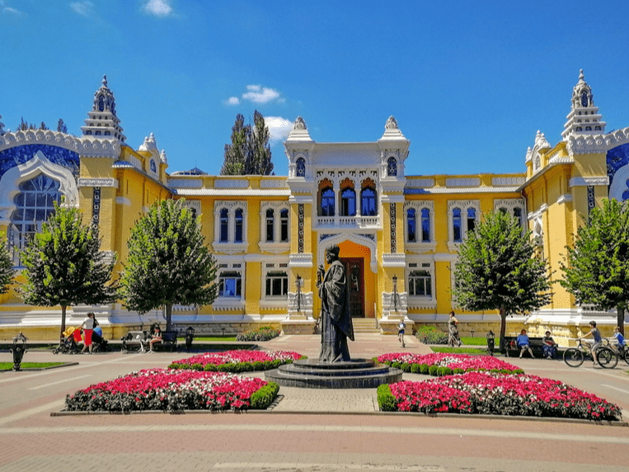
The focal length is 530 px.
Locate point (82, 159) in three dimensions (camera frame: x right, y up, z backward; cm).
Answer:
(-1339, 441, -3117)

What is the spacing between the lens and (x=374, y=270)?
3521cm

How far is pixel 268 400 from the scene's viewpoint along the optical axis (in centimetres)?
1074

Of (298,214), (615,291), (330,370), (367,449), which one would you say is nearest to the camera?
(367,449)

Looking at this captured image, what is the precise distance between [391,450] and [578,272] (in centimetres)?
1856

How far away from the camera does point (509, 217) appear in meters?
25.1

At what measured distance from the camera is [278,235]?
37.3m

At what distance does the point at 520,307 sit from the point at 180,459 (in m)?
19.8

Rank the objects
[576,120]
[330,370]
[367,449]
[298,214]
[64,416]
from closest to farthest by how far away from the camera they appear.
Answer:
[367,449], [64,416], [330,370], [576,120], [298,214]

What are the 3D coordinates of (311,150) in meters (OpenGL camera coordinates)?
(-0.20, 5.85, -36.16)

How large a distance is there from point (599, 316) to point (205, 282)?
20.0 m

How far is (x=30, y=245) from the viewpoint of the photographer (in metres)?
25.9

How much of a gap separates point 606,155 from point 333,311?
22479 millimetres

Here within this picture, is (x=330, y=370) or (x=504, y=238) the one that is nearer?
(x=330, y=370)

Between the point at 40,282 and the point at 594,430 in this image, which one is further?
the point at 40,282

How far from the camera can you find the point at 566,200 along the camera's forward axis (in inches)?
1116

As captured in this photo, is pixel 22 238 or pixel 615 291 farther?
pixel 22 238

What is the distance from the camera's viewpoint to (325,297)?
543 inches

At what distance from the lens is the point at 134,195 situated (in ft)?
109

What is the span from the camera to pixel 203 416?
10.3m

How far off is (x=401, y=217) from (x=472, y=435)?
89.3ft

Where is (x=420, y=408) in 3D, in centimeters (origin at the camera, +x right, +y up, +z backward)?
(209, -339, -1021)

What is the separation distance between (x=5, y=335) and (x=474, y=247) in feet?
82.1
